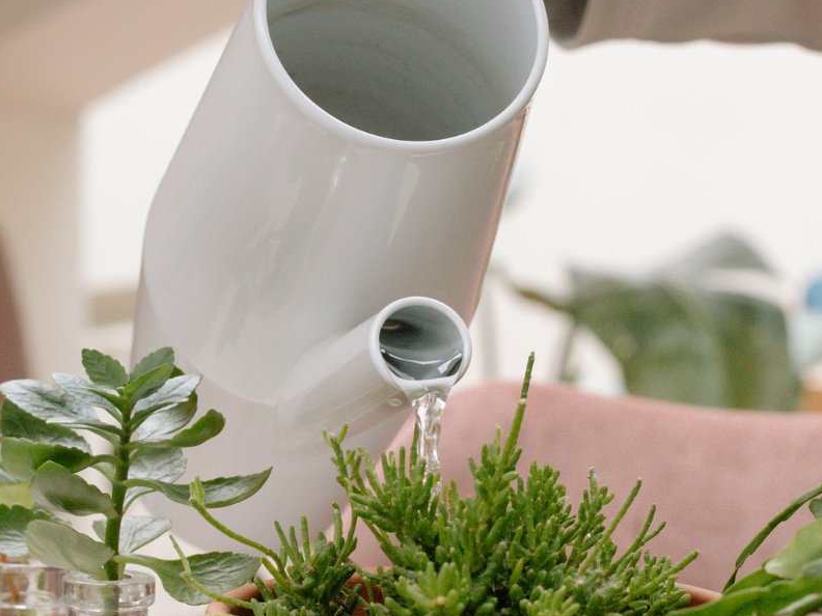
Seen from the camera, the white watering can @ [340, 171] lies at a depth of 26.2 inches.
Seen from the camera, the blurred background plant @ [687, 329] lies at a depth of 78.8 inches.
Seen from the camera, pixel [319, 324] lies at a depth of 27.2 inches.
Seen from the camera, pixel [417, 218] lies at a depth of 26.6 inches.
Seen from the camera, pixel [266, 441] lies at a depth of 28.7 inches.
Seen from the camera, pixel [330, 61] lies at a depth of 31.0 inches.
